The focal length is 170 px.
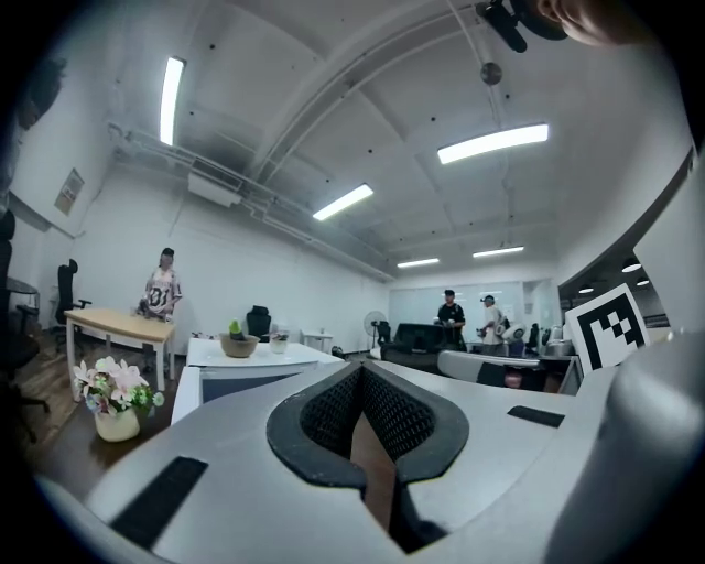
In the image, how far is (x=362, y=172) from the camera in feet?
9.085

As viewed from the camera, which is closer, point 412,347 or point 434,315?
point 412,347

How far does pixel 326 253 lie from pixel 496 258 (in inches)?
201.83

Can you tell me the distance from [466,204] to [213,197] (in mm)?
5176

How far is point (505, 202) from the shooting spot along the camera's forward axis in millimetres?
2796

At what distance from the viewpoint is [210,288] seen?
98.14 inches

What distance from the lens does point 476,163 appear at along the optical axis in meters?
2.138

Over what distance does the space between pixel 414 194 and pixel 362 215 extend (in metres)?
1.419

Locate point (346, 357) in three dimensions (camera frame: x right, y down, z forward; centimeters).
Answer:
(-30.4, 214.6, 446.0)

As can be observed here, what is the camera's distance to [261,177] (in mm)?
2749

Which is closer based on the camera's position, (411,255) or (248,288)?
(248,288)

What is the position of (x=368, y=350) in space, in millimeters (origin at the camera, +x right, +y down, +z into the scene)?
(389, 2412, 5535)

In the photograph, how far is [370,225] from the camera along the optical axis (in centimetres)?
454.4

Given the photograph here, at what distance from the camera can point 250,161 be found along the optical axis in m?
2.285

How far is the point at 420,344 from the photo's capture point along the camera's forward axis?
3.332 feet

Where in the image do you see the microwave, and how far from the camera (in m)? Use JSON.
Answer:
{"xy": [238, 370], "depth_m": 0.313}

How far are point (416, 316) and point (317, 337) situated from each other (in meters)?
3.611

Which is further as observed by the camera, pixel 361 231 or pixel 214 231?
pixel 361 231
